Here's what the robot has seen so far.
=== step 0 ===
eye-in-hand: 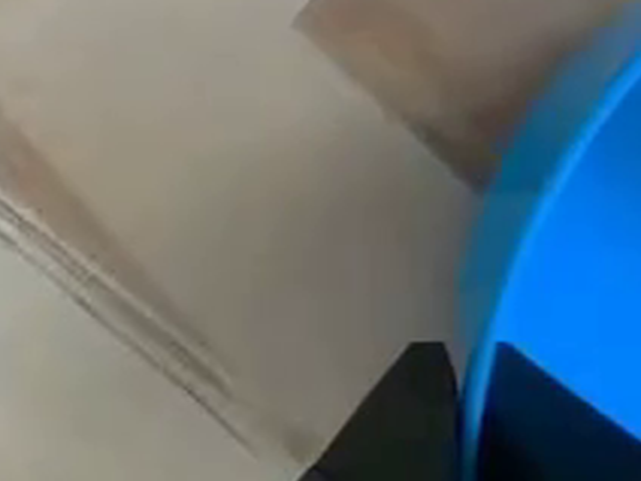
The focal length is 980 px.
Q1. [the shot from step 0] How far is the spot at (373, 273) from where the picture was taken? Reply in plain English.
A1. The depth is 14.1 centimeters.

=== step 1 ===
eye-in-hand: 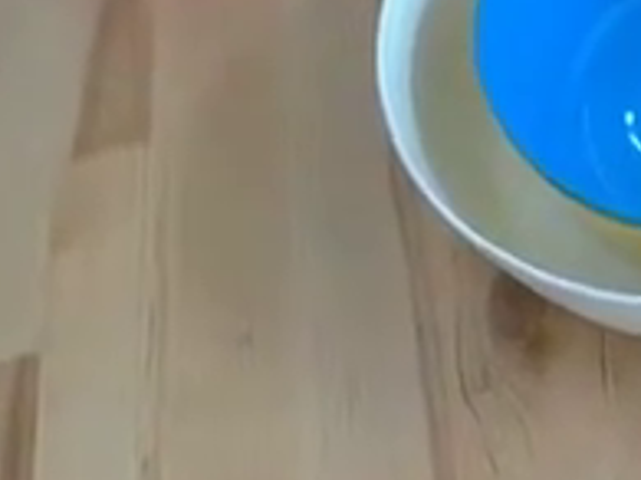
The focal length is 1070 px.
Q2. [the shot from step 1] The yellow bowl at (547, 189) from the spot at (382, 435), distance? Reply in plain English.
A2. Straight line: 8.5 centimeters.

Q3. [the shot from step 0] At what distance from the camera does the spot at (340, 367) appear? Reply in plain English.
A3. The depth is 14.7 centimeters.

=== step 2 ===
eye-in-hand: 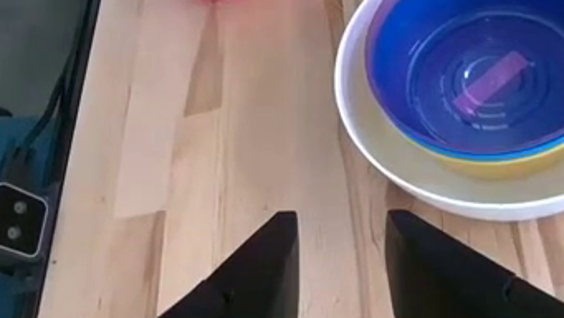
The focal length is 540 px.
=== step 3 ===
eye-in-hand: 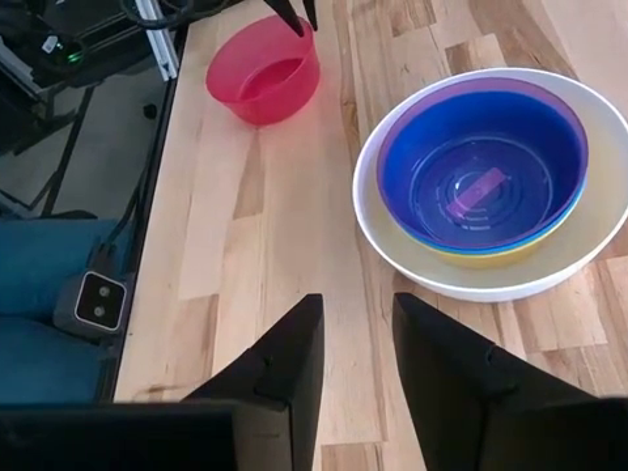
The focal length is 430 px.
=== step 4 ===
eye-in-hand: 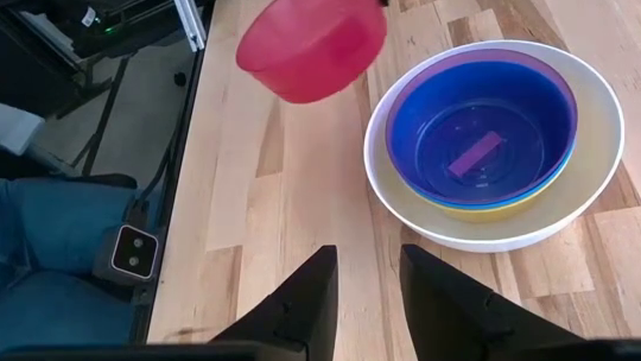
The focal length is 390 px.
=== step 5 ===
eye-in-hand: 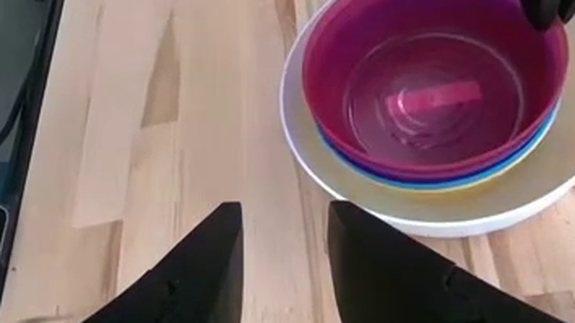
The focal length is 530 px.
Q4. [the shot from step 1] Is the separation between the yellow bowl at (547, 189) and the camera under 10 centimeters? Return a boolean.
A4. false

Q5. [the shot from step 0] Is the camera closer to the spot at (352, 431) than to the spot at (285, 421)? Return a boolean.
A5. true

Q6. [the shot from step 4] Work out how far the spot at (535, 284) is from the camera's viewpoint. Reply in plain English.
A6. Roughly 24.3 centimeters.

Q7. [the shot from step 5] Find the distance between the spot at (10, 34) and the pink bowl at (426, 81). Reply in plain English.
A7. Straight line: 215.8 centimeters.

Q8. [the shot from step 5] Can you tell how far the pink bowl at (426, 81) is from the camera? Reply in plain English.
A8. Somewhere near 29.5 centimeters.

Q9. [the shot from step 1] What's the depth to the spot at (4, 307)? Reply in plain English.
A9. 36.5 centimeters or so.

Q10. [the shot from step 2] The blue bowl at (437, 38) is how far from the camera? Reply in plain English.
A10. Close to 29.0 centimeters.

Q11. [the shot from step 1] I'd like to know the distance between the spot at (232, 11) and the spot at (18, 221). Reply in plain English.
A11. I get 10.4 centimeters.

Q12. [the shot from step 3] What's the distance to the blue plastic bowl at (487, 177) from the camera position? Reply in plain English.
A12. 27.9 centimeters, roughly.

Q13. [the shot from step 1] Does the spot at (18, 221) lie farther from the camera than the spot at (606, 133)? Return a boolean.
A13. true

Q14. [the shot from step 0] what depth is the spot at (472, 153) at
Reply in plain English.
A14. Around 13.5 centimeters.

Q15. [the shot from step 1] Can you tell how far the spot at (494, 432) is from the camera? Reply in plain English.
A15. Around 27.5 centimeters.

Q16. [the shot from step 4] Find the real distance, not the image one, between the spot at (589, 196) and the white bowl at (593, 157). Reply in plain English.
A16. The distance is about 2.8 centimeters.

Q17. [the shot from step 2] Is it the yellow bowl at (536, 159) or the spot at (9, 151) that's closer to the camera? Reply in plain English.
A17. The yellow bowl at (536, 159).

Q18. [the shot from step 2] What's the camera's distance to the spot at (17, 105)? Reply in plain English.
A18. Approximately 198.5 centimeters.

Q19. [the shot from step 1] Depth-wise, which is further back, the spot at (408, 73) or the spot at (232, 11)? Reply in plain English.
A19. The spot at (232, 11) is farther.

